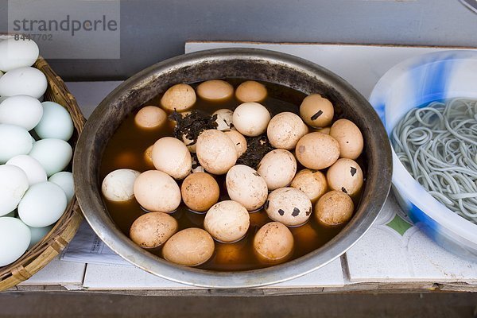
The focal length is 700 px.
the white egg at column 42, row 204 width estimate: 1.8 inches
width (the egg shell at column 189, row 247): 1.5 inches
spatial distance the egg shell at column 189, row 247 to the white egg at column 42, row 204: 6.7 inches
